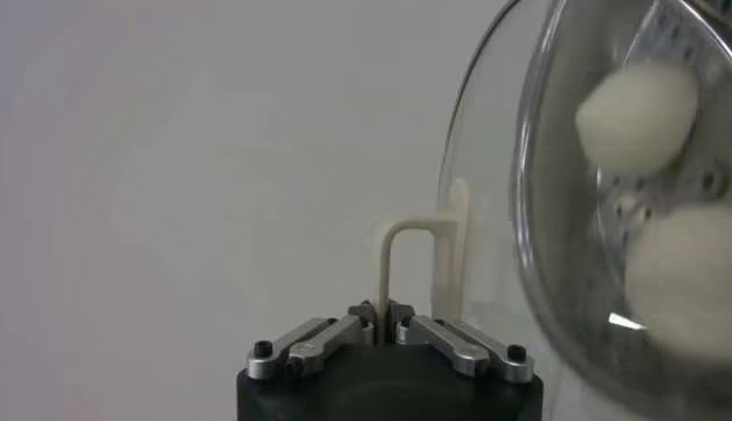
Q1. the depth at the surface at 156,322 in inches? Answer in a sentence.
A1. Relative to the camera, the surface at 156,322 sits at a depth of 22.5in.

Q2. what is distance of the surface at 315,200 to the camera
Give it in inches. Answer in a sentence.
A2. From where the picture was taken, the surface at 315,200 is about 20.5in away.

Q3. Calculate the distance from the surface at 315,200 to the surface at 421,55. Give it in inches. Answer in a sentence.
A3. The 3D distance between the surface at 315,200 and the surface at 421,55 comes to 9.0in.

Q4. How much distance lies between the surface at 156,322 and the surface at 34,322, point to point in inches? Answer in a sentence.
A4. The surface at 156,322 and the surface at 34,322 sit about 7.5in from each other.

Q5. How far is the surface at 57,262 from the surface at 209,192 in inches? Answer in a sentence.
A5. The surface at 57,262 and the surface at 209,192 are 10.2in apart.

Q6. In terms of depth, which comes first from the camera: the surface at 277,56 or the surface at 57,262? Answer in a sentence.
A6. When the surface at 277,56 and the surface at 57,262 are compared by distance to the camera, the closer is the surface at 277,56.

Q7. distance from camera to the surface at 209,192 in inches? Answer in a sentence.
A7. The distance between the lens and the surface at 209,192 is 20.5in.

